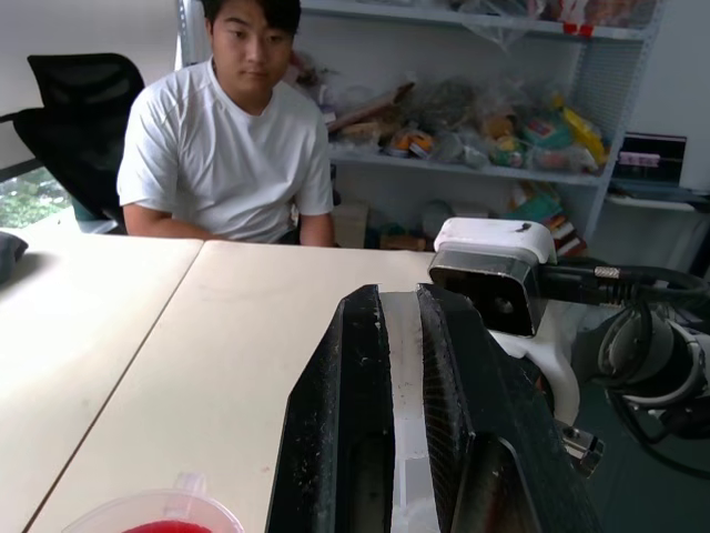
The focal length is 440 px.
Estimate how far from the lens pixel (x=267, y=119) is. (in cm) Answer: 92
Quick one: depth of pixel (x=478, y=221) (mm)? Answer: 183
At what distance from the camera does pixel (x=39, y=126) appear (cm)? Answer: 97
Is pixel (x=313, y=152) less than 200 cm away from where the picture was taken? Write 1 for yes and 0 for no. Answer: 1
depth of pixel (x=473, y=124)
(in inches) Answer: 61
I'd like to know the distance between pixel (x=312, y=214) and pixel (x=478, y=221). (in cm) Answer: 88
